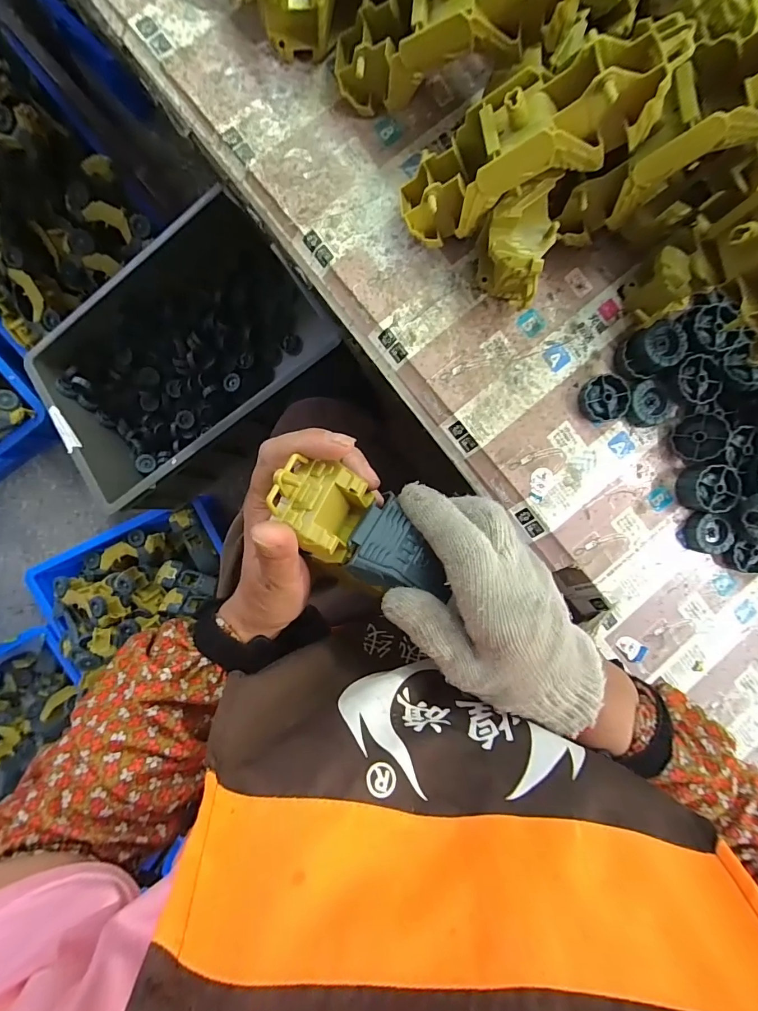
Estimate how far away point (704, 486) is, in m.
0.34
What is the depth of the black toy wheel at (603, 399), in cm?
35.3
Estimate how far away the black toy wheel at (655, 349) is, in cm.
34.6
